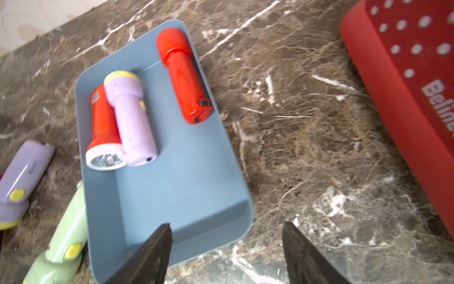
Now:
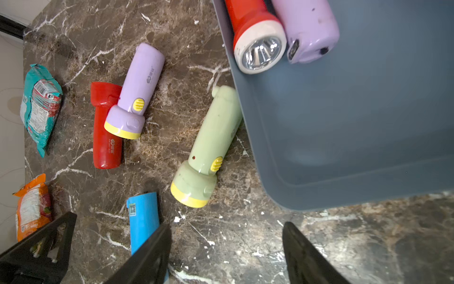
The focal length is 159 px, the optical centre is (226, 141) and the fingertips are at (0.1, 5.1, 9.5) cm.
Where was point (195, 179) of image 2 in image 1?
[47, 269]
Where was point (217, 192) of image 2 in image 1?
[84, 273]
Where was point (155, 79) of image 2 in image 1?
[40, 168]
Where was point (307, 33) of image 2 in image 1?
[127, 153]
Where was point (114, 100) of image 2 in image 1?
out of view
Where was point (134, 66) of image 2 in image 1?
[16, 160]
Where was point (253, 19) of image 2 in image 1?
[96, 141]
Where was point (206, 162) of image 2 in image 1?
[59, 252]
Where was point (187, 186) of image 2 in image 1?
[35, 278]
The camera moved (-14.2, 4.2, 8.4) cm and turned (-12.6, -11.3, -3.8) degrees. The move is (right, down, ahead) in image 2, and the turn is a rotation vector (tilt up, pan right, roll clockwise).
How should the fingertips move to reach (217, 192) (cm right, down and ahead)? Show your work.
In image 1: (84, 273)
Lens distortion: small
Without the rotation = (84, 273) rotated by (12.6, 11.3, 3.8) degrees = (140, 204)
Shift in x = 140 - 217 = -77 px
Pixels from centre = 140 - 226 = -86 px
Depth = (focal length * move right - pixels from centre * move ahead) / shift = (159 * (-14.2) - (-86) * 8.4) / (-77) = (-2257.8 - (-722.4)) / (-77) = -1535.4 / (-77) = 19.9 cm
Right of the camera ~ -1.1 cm
Down from the camera ~ 6.0 cm
From the fingertips = (right, down, depth) - fingertips = (-1.1, 6.0, 19.9) - (0.1, 5.1, 9.5) = (-1.2, 0.9, 10.4) cm
Between the fingers? no
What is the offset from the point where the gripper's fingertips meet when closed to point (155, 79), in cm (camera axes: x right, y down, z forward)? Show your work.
In image 1: (40, 168)
Lens distortion: small
Without the rotation = (40, 168) rotated by (12.6, 11.3, 3.8) degrees = (101, 122)
Shift in x = 101 - 155 = -54 px
Pixels from centre = 101 - 226 = -125 px
Depth = (focal length * move right - pixels from centre * move ahead) / shift = (159 * (-14.2) - (-125) * 8.4) / (-54) = (-2257.8 - (-1050)) / (-54) = -1207.8 / (-54) = 22.4 cm
Right of the camera ~ -10.0 cm
Down from the camera ~ -8.1 cm
From the fingertips = (right, down, depth) - fingertips = (-10.0, -8.1, 22.4) - (0.1, 5.1, 9.5) = (-10.1, -13.2, 12.9) cm
Between the fingers? no
